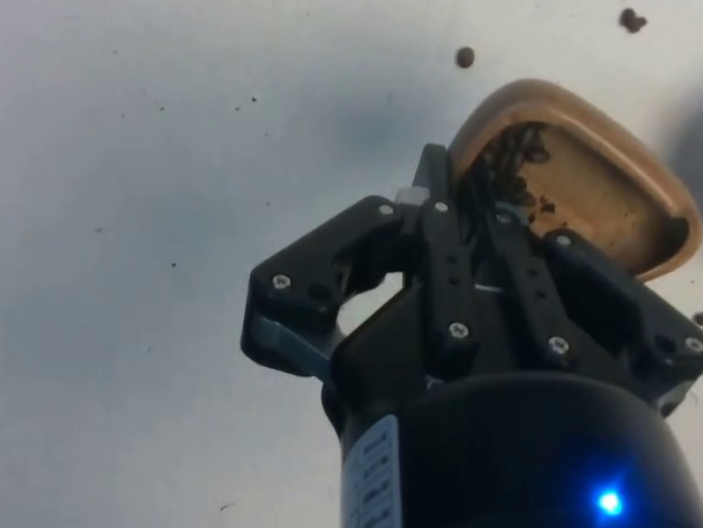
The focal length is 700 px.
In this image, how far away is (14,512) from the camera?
1.756 feet

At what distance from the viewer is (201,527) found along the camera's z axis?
55.1cm

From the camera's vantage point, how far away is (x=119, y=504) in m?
0.533

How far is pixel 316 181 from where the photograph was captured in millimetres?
387

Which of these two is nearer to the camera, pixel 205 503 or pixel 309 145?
pixel 309 145

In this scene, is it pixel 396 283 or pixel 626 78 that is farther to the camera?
pixel 396 283

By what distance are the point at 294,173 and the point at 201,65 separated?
72 mm

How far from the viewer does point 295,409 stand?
1.585 ft

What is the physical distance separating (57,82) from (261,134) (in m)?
0.102

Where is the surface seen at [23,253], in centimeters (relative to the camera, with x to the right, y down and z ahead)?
(-18.8, -0.6, 40.9)

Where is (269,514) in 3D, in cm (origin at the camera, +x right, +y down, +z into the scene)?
(-6.3, 19.4, 54.4)

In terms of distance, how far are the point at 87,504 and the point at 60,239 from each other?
0.236m

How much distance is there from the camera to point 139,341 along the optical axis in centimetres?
44.7

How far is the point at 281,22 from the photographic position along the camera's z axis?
340 mm

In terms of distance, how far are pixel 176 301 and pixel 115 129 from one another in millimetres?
112

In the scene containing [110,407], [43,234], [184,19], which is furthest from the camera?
[110,407]

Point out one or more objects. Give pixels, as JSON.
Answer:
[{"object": "cup", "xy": [587, 181]}]

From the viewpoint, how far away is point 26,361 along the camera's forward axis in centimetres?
45.4
